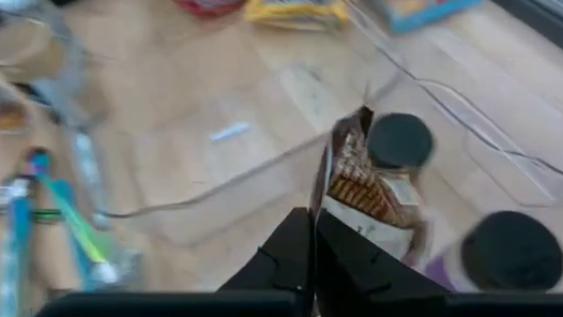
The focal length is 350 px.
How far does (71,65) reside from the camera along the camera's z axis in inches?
13.04

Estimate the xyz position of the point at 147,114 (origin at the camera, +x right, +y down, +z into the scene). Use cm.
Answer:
(-15.4, -5.1, 39.1)

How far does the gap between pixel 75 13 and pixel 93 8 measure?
2.7 centimetres

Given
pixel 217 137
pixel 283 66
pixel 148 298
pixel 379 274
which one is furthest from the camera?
pixel 283 66

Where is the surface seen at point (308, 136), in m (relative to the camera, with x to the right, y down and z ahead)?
(0.028, -0.023, 0.359)

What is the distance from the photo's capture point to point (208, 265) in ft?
0.978

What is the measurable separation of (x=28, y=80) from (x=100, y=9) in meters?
0.240

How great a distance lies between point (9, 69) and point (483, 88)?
1.518 feet

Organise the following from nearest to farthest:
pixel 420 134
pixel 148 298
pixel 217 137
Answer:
pixel 148 298
pixel 420 134
pixel 217 137

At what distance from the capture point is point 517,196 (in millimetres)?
309

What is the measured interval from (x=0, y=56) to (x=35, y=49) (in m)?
0.031

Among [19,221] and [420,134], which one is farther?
[19,221]

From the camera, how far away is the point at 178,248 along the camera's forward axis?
0.307 meters

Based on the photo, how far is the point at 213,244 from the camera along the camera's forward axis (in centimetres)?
30.7

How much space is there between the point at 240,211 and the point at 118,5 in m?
0.378

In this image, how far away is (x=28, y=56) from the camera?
0.293 metres

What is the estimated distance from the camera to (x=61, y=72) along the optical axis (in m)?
0.320

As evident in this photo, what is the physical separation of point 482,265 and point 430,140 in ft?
0.271

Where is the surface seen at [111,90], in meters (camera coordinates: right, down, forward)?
(-0.206, -0.082, 0.413)

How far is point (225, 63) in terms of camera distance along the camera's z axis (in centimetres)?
42.2

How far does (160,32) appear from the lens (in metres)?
0.458

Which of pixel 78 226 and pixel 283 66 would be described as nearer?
pixel 78 226
